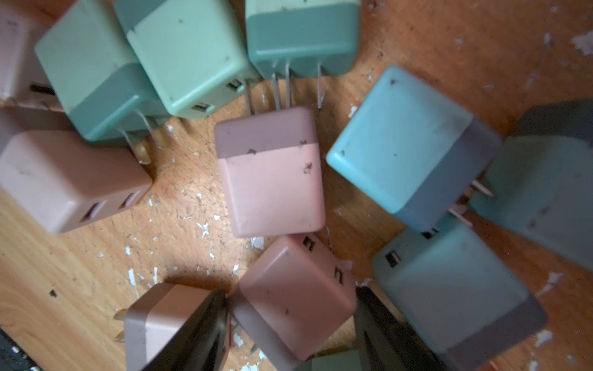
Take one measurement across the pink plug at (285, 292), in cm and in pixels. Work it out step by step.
Physical size ≈ 4.1 cm
Edges: (255, 261), (329, 336)
Apparent size = √((329 − 255)² + (336 − 261)²) = 105 px
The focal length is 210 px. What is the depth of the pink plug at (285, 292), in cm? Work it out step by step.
Depth = focal length × physical size ÷ apparent size = 210 × 4.1 ÷ 105 = 8.2 cm
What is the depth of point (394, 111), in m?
0.071
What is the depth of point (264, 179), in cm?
8.1
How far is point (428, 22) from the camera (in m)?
0.089
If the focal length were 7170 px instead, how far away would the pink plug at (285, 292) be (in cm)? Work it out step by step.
Depth = focal length × physical size ÷ apparent size = 7170 × 4.1 ÷ 105 = 280.0 cm
